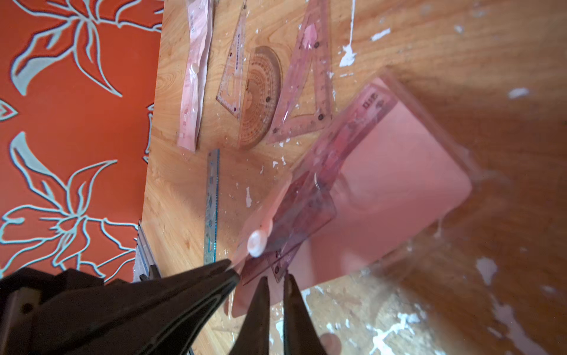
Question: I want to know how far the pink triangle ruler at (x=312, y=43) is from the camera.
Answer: Around 153 millimeters.

